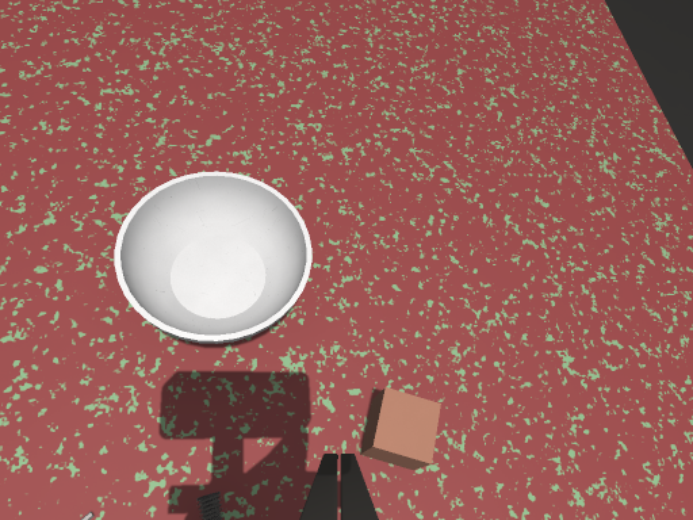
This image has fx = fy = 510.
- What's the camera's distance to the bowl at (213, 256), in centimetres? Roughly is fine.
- Close to 31 cm.
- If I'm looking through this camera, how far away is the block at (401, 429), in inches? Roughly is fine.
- 10 in from the camera.
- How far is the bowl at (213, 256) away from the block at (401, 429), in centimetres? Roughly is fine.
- It comes to 15 cm.
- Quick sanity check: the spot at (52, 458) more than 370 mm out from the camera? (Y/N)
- N.
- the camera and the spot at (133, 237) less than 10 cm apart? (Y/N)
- N.
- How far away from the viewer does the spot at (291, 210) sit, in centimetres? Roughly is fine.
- About 30 cm.
